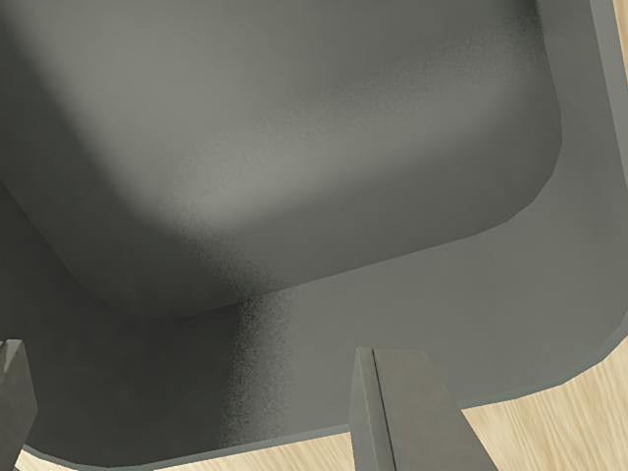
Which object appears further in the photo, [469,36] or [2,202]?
[2,202]

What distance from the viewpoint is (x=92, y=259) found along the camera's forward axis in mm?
267

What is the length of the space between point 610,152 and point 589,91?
1.5 cm

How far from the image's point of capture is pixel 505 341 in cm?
20.0

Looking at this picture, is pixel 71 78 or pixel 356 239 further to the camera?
pixel 356 239

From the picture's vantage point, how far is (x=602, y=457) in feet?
1.04

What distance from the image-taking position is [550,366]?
18.4cm

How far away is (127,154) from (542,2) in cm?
14.6

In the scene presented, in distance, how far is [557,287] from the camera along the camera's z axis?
20.1 cm

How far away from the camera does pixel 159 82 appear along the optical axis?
22.2 centimetres

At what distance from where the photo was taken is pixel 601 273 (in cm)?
18.3

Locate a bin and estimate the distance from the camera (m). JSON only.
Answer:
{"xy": [249, 204], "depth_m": 0.247}

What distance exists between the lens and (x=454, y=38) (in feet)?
0.68

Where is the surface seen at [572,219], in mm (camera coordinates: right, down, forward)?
(80, -5, 209)

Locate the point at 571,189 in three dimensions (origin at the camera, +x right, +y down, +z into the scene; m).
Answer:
(0.081, -0.014, 0.212)

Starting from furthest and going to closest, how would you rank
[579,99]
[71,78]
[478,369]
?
[71,78] → [478,369] → [579,99]

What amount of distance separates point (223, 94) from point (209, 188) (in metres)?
0.04

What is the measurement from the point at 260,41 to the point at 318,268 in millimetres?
93
